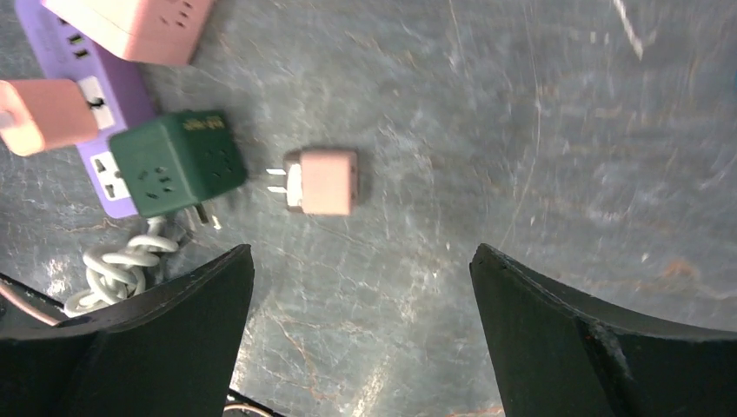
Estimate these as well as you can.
Work out which of the spot at x=341, y=146 and the spot at x=581, y=61 is closer to the camera.
A: the spot at x=581, y=61
B: the spot at x=341, y=146
A

Tell which is farther away: the spot at x=114, y=312 or the spot at x=26, y=143.
A: the spot at x=26, y=143
B: the spot at x=114, y=312
A

Tell me the distance from the viewpoint to the green cube socket at pixel x=178, y=161.
A: 2.7 inches
B: 1.5 inches
C: 4.9 inches
D: 8.9 inches
D

i need the depth for the spot at x=587, y=119
A: 8.8 inches
B: 18.0 inches
A

what is distance of the spot at x=322, y=207 to the camera
A: 9.7 inches
B: 46.5 inches
C: 21.2 inches
D: 102.1 inches
A

i need the depth for the spot at x=252, y=372
A: 8.2 inches
B: 13.2 inches
B

